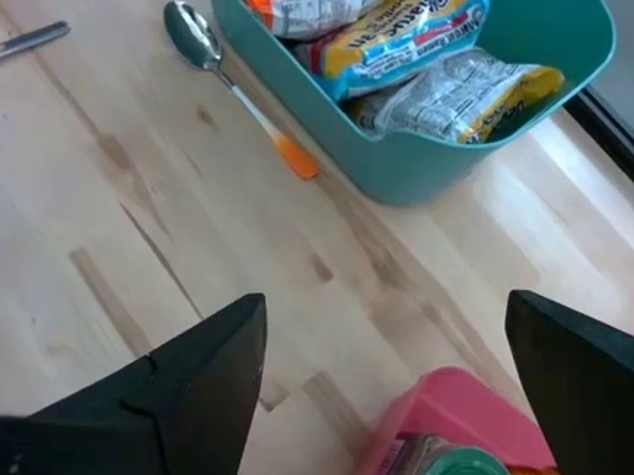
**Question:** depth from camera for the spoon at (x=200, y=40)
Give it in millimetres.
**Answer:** 361mm

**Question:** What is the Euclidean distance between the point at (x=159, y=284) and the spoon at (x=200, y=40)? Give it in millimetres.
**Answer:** 185mm

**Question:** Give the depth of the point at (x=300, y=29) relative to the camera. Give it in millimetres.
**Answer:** 317mm

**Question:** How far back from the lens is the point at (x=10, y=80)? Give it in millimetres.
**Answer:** 348mm

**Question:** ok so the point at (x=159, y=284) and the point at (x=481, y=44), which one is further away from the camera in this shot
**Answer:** The point at (x=481, y=44)

